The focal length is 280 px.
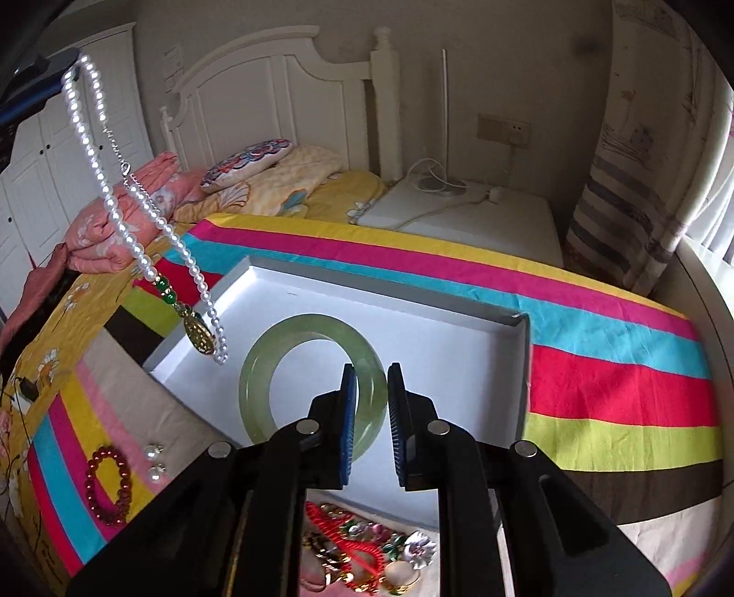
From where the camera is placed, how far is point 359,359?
0.121 m

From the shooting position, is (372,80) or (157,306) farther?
(372,80)

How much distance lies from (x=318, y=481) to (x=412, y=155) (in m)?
1.040

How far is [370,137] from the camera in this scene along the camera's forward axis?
899mm

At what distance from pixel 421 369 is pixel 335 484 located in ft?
0.523

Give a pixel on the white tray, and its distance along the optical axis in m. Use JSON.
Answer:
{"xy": [482, 349], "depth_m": 0.222}

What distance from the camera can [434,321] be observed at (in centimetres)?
24.8

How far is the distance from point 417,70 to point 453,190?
444 millimetres

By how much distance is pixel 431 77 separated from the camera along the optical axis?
2.250 feet

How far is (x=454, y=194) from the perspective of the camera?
0.791m

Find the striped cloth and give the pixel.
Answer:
(620, 391)

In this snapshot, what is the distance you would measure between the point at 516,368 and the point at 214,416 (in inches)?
9.58

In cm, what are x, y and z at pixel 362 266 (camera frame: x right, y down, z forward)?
(-0.8, -4.2, 32.0)

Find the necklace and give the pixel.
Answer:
(119, 216)

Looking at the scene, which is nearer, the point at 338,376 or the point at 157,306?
the point at 338,376

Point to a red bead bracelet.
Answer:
[108,487]

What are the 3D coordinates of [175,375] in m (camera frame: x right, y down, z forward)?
(-0.188, 0.070, 0.220)

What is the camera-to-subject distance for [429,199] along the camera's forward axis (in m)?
0.777

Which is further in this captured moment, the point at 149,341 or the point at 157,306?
the point at 157,306

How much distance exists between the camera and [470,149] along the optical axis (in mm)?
811

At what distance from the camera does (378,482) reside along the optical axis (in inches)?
6.12

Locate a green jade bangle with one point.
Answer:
(262, 368)
